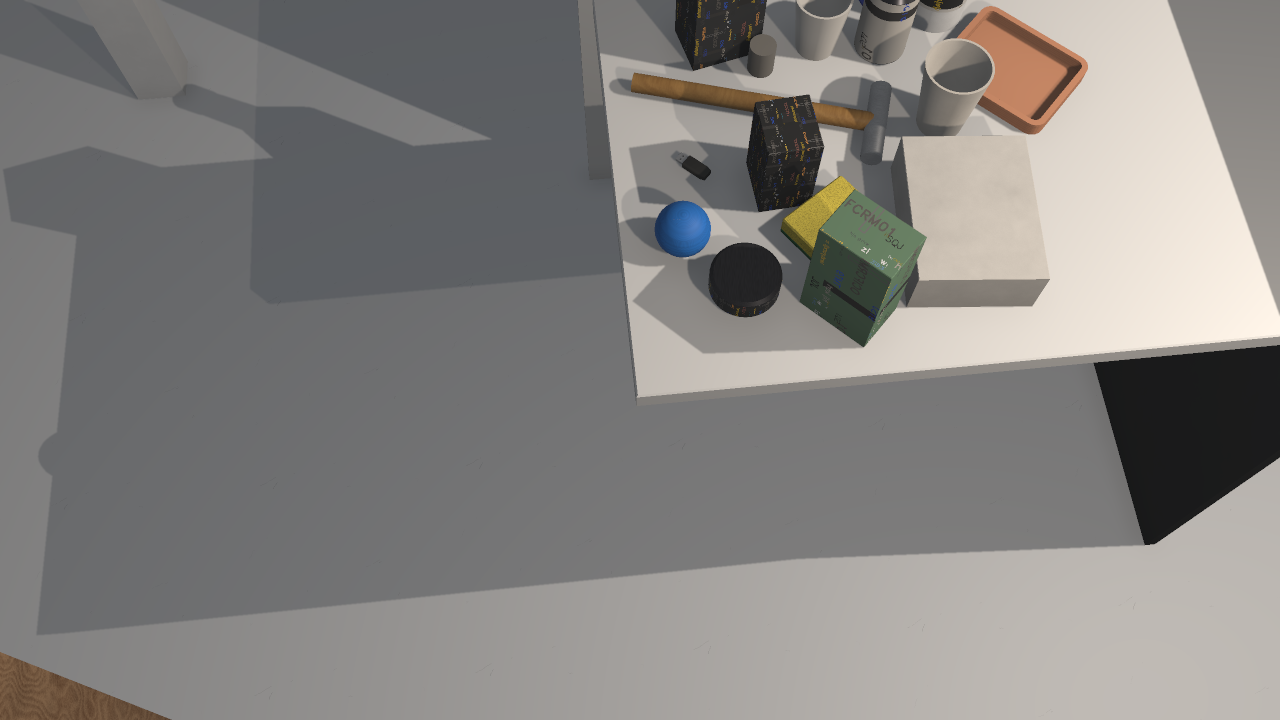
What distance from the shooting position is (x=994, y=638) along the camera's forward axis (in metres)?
2.204

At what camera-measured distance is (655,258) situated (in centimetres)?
145.1

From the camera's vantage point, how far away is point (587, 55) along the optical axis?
2224 mm

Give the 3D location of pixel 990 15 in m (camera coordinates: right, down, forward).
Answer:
(0.460, -0.452, 1.588)

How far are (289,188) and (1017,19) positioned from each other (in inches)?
63.36

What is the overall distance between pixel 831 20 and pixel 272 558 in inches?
56.72

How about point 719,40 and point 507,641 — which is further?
point 507,641

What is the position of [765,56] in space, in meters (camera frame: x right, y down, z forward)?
(0.158, -0.381, 1.520)

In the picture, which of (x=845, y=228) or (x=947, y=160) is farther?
(x=947, y=160)

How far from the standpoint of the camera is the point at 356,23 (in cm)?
277.6

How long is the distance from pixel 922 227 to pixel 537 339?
119.1cm

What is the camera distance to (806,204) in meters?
1.450

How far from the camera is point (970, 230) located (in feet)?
4.553

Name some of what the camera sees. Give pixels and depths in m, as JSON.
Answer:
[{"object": "can", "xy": [745, 279], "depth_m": 1.400}, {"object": "box", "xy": [860, 267], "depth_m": 1.273}]

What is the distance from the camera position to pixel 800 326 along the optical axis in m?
1.414

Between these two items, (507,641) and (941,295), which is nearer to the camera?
(941,295)

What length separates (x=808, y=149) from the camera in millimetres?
1368

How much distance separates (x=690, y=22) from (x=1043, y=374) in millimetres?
1262
